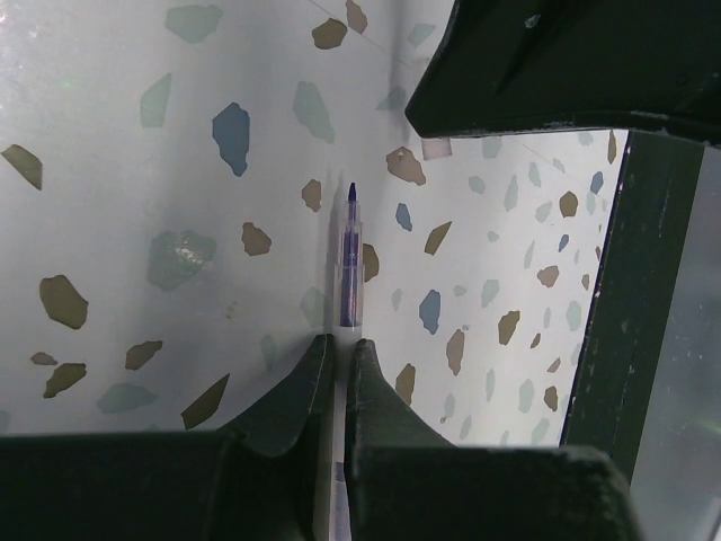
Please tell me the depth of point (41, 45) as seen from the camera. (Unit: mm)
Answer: 97 mm
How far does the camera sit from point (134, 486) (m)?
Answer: 0.031 m
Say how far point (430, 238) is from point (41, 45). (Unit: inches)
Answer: 5.2 in
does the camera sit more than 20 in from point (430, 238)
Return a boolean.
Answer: False
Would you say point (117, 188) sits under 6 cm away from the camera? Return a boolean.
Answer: False
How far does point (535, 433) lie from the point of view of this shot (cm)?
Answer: 25.0 cm
